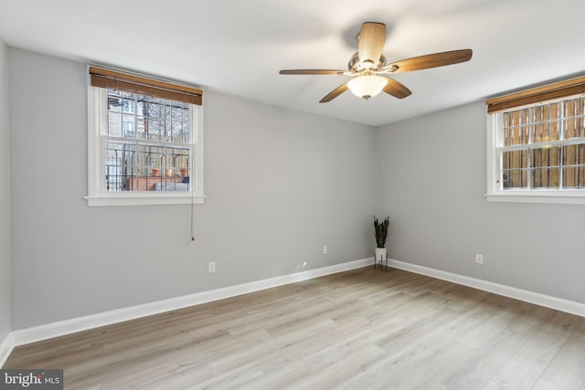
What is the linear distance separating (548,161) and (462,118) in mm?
1029

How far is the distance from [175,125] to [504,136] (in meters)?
3.82

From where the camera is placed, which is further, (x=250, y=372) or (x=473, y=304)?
(x=473, y=304)

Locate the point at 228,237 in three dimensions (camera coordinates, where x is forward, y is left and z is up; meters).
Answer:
(3.17, 0.75, -0.51)

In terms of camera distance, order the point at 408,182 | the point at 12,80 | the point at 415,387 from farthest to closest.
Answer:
the point at 408,182
the point at 12,80
the point at 415,387

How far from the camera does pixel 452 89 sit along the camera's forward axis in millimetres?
2975

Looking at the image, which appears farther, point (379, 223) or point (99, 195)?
point (379, 223)

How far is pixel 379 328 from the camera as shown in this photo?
7.93 ft

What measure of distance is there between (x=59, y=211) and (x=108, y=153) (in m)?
0.63

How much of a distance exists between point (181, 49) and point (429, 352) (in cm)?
307

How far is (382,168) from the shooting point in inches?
180

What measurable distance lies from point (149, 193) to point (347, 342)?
7.58 feet

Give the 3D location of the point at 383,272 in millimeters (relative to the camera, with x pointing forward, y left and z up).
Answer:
(4098, -1385, -1183)

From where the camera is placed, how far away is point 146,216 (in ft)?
8.77

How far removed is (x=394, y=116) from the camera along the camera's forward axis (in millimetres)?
4008

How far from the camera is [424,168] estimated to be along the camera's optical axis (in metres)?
3.97

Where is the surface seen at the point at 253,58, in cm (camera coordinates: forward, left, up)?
(232, 33, 117)

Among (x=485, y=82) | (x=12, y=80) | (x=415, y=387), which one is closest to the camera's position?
(x=415, y=387)

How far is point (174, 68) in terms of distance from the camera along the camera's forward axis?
250cm

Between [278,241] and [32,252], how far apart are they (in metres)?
2.37

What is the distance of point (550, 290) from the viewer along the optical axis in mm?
2820

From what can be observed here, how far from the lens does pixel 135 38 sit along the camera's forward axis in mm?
2010
